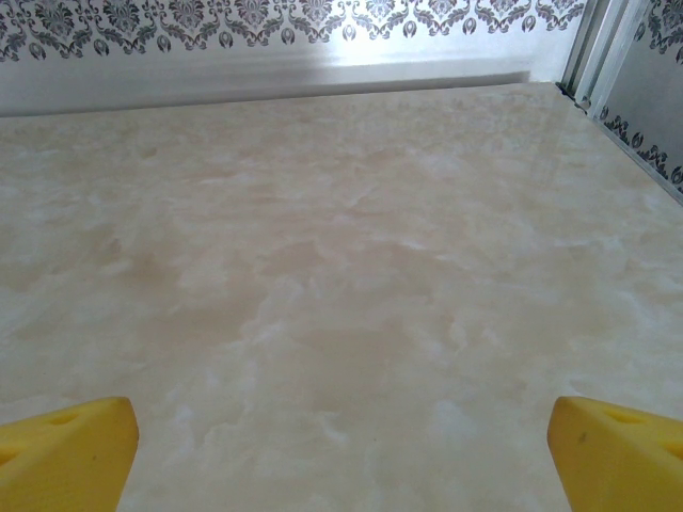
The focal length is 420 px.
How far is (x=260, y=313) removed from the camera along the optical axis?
0.220 meters

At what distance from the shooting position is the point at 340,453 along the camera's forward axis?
0.168m

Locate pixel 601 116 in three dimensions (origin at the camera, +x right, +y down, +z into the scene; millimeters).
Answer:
(279, -155, 447)

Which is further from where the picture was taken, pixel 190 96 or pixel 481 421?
pixel 190 96

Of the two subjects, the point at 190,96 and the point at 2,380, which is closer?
the point at 2,380

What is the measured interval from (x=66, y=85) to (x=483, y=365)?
18.26 inches

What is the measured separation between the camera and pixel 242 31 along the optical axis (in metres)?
0.398

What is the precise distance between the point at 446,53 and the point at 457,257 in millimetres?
282

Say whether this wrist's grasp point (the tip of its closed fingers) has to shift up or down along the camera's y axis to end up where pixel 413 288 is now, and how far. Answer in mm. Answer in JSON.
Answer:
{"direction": "up", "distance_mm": 20}

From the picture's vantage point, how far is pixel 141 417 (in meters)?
0.181

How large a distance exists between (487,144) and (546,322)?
174 millimetres

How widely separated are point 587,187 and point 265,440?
0.266 m

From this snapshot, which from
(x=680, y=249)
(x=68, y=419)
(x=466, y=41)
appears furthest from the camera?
(x=466, y=41)

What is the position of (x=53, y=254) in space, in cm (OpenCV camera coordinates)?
(-17.7, -0.4, 25.6)

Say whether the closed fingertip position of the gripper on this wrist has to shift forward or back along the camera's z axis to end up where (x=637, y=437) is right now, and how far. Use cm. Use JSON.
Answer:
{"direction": "back", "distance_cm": 2.2}

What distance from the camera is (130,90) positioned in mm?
424

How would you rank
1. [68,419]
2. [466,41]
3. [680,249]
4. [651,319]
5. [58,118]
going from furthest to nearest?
[466,41] → [58,118] → [680,249] → [651,319] → [68,419]

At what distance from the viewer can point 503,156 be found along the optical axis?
1.052ft

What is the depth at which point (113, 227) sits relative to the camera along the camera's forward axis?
0.892 ft

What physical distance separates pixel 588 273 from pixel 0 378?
305 mm

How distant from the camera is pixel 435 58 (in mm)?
429

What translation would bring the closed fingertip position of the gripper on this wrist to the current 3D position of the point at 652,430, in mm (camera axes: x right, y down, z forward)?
(54, -5, -20)

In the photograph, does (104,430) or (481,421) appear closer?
(104,430)

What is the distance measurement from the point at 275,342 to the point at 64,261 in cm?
14.7

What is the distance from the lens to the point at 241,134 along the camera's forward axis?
1.160 ft

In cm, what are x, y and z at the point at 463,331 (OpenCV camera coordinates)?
(6.1, 3.5, 20.8)

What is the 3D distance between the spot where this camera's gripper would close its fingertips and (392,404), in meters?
0.095
